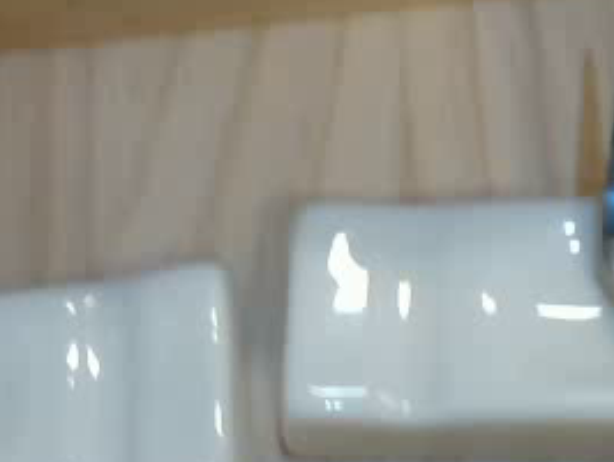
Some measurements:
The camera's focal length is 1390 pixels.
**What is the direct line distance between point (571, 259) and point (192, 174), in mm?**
77 mm

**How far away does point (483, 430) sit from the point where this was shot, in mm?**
230 mm

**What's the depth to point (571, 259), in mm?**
231 mm

